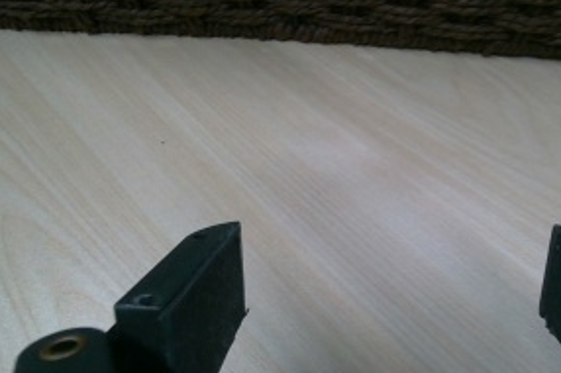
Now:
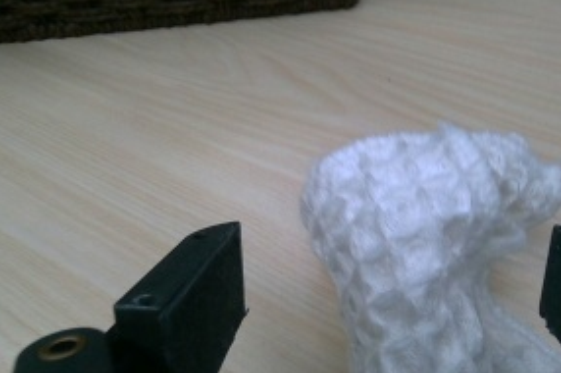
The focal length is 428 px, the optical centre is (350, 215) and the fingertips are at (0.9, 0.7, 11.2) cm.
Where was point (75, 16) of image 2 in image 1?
[333, 21]
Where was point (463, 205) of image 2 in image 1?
out of view
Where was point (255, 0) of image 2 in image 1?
out of view
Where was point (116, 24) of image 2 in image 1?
[375, 37]
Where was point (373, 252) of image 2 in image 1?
out of view
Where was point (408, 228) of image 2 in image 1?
out of view
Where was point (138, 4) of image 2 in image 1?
[415, 21]
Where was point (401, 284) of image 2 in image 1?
out of view
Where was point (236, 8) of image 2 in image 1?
[532, 44]
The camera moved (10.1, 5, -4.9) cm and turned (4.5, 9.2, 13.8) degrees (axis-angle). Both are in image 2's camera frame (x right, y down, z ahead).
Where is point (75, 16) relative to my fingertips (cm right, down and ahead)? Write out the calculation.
Same point in image 1: (333, 21)
Lens distortion: small
Corrected for the turn = (333, 21) rotated by (-4.5, -9.2, -13.8) degrees = (223, 73)
Disparity in x = 223 - 75 = 148 px
Pixels from centre = 223 - 350 = -127 px
Depth = (focal length × move right - pixels from centre × move ahead) / disparity = (428 × 10.1 - (-127) × (-4.9)) / 148 = (4322.8 - 622.3) / 148 = 3700.5 / 148 = 25.0 cm
Right of the camera ≈ -16.3 cm
Down from the camera ≈ -11.8 cm
Offset = (right, down, depth) - fingertips = (-16.3, -11.8, 25.0) - (0.9, 0.7, 11.2) = (-17.2, -12.5, 13.8) cm
Is that point where the fingertips would close? no
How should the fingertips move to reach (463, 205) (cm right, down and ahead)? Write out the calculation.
Same point in image 1: out of view, so can't triangulate
Estimated depth ≈ 10.5 cm
Right of the camera = (x - centre x) × depth / focal length = (463 - 350) × 10.5 / 428 = 2.8 cm
Down from the camera = (y - centre y) × depth / focal length = (205 - 215) × 10.5 / 428 = -0.2 cm
Offset = (right, down, depth) - fingertips = (2.8, -0.2, 10.5) - (0.9, 0.7, 11.2) = (1.9, -0.9, -0.7) cm
Is that point where the fingertips would close? maybe
